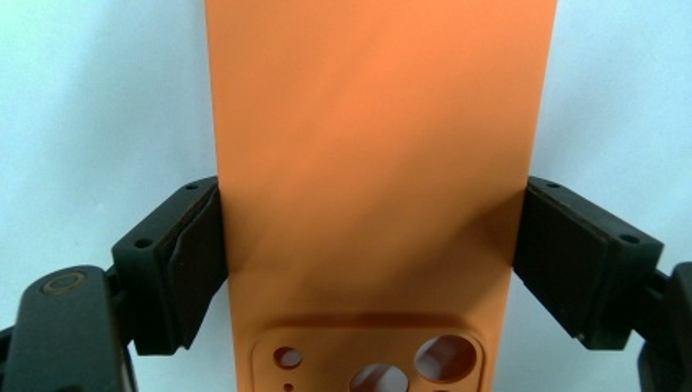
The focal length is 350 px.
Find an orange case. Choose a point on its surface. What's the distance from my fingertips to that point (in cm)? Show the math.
Where the fingertips would meet: pixel (378, 216), depth ≈ 11.2 cm
Orange case: pixel (377, 93), depth ≈ 7.3 cm
Forward = object depth − fingertip depth = 7.3 − 11.2 = -3.9 cm
Right of the fingertips ≈ -0.4 cm
Down from the fingertips ≈ -2.8 cm
Distance = √(forward² + right² + down²) = √((-3.9)² + (-0.4)² + (-2.8)²) = 4.8 cm
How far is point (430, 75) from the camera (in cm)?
7.2
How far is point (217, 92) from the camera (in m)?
0.073
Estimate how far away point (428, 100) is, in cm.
7.4
